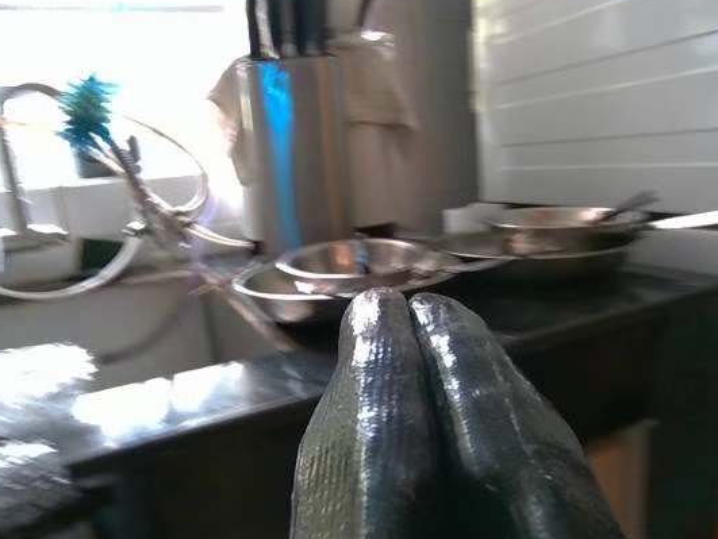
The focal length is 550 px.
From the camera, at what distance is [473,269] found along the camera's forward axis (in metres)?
0.458

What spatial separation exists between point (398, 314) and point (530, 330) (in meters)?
0.310

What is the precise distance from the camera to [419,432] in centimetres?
6.2

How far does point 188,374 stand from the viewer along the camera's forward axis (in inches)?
13.49

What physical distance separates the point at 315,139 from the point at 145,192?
0.200 metres

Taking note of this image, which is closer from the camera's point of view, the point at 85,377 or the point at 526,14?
the point at 85,377

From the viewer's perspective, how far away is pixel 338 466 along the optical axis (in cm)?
5.8

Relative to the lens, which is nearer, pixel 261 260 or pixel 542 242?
pixel 542 242

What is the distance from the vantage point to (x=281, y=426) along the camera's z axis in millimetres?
296

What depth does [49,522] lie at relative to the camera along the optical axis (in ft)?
0.781

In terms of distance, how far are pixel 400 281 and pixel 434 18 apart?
2.030ft

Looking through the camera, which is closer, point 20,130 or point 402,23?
point 20,130

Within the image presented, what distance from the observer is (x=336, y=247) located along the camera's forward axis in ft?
1.631

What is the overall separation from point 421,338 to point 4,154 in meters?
0.731

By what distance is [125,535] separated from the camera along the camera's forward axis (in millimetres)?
265

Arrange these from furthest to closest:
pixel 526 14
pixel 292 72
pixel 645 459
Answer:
pixel 526 14, pixel 292 72, pixel 645 459

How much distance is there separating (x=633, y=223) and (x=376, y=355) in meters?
0.470

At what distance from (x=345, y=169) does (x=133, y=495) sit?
1.401 feet

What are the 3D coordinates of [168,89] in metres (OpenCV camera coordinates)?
(-0.276, -0.260, 0.772)

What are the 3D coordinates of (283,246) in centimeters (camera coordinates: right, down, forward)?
(-8.6, -2.6, 60.6)

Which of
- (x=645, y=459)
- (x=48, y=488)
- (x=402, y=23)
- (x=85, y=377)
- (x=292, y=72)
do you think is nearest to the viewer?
(x=48, y=488)

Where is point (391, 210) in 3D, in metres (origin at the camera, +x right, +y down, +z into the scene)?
(0.046, -0.086, 0.778)

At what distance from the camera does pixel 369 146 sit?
740mm
